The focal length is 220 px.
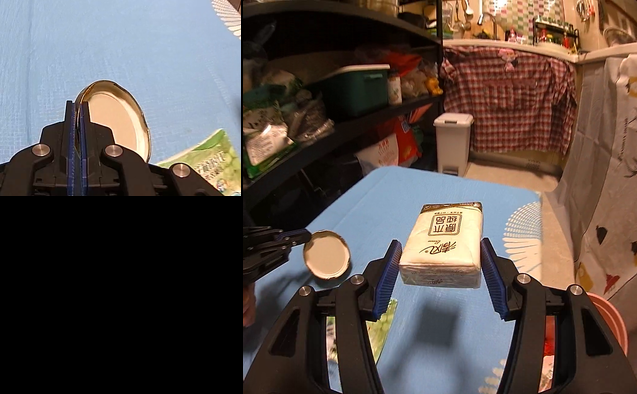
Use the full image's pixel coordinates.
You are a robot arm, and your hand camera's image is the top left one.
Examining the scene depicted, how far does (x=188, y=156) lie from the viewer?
0.199 meters

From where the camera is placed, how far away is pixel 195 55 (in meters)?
0.284

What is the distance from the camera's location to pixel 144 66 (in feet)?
0.833

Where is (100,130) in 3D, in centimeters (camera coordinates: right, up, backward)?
(-0.9, -1.5, -10.2)

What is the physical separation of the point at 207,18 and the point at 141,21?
0.442 ft

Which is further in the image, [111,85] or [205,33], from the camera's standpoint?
[205,33]

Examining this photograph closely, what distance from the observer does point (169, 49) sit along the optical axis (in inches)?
11.03

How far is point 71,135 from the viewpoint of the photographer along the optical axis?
95mm

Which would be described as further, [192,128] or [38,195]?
[192,128]

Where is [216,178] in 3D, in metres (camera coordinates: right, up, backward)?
(0.096, -0.082, -0.190)

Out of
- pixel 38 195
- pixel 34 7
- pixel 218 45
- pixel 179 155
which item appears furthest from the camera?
pixel 218 45

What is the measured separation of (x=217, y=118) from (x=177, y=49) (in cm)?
10.9

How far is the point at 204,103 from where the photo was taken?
0.785ft

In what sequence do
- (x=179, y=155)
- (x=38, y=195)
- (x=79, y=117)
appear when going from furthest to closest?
(x=179, y=155) → (x=79, y=117) → (x=38, y=195)

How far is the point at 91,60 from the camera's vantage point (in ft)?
0.798

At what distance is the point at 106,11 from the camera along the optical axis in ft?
0.991

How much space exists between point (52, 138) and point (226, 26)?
0.365 metres

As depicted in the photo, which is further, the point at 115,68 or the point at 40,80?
the point at 115,68

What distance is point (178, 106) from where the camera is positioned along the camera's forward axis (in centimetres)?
23.1

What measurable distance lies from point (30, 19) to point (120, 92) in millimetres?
180

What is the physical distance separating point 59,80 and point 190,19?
24.0cm

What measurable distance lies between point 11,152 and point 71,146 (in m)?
0.109

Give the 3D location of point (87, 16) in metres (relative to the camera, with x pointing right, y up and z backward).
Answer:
(-0.045, 0.114, -0.289)
